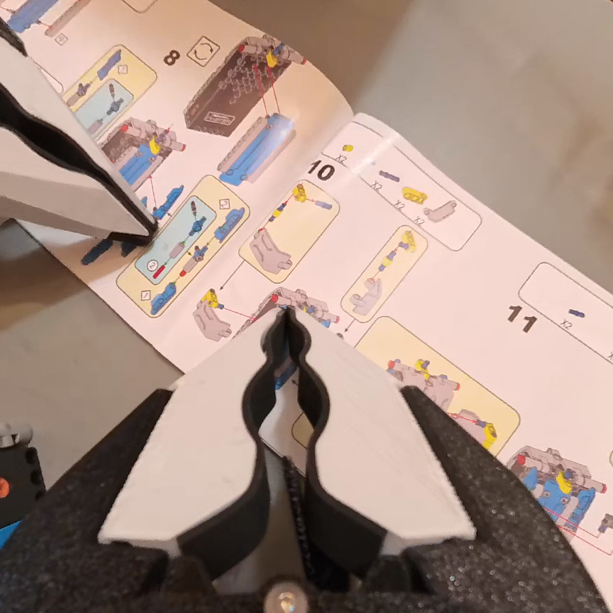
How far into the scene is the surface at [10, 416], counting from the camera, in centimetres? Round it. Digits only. 15
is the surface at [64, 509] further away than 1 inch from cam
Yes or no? Yes.
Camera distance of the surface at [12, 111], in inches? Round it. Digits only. 5
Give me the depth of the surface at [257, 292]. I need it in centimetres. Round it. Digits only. 15
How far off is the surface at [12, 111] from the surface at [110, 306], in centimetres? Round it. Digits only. 7
